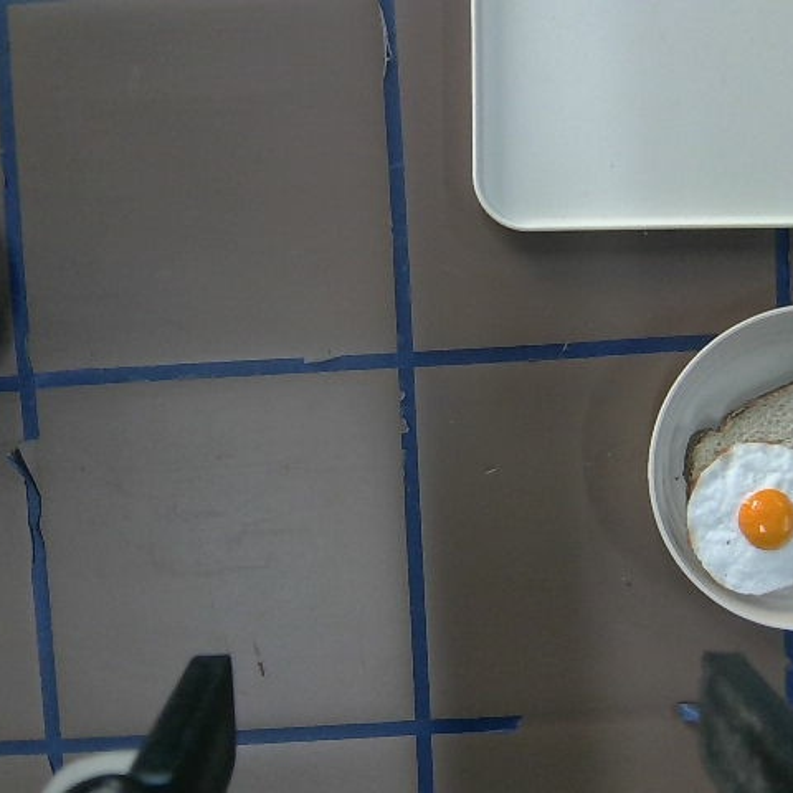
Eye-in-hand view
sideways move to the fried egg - right by 0.201 m
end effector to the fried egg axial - 0.296 m
